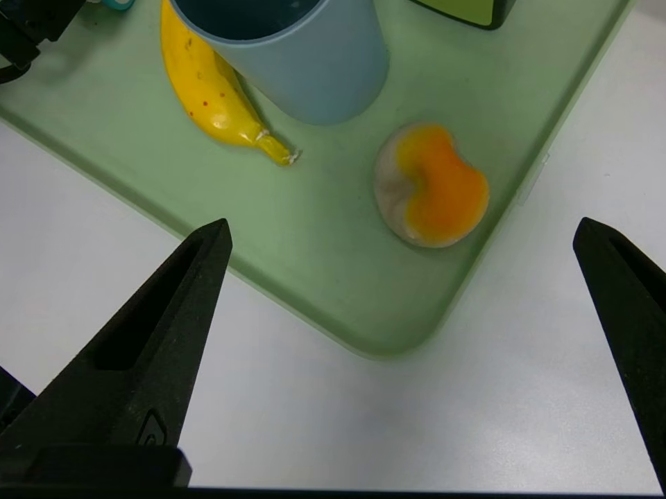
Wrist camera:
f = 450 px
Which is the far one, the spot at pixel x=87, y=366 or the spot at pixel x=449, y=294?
the spot at pixel x=449, y=294
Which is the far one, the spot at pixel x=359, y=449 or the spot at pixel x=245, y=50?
the spot at pixel x=359, y=449
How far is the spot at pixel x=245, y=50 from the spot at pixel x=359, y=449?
20.2 cm
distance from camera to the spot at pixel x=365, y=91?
23.1 cm
